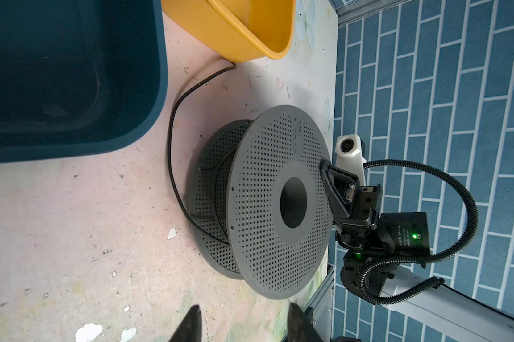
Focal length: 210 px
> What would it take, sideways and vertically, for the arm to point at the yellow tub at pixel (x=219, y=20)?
18 mm left / 132 mm up
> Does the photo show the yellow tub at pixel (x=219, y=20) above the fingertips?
yes
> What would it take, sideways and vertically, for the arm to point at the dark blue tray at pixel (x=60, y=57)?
121 mm left / 102 mm up
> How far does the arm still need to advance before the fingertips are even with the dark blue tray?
about 104 mm
